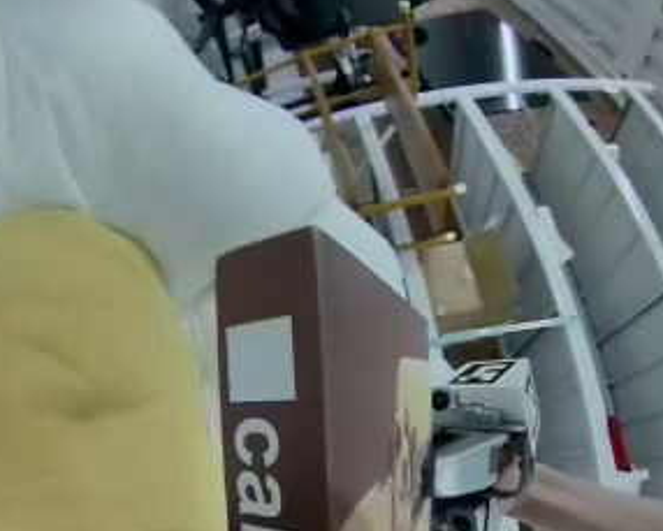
> From this vantage point, how far off is the spot at pixel (432,260)? In cm, please. Number only.
113.6
> Is the spot at pixel (506,177) less than 300 cm away from where the picture was taken?
Yes
> how far the spot at pixel (96,179) from the spot at pixel (75,270)
In cm, please. Number only.
7.5
> In terms of distance to the camera, which is greater: the spot at pixel (96,179) or the spot at pixel (226,188)?
spot at pixel (226,188)
> Of the spot at pixel (75,270) and the spot at pixel (462,147), which one is farther from the camera?
spot at pixel (462,147)
> what is distance of the spot at pixel (328,179) to the camera
In cm, please. Number only.
52.0
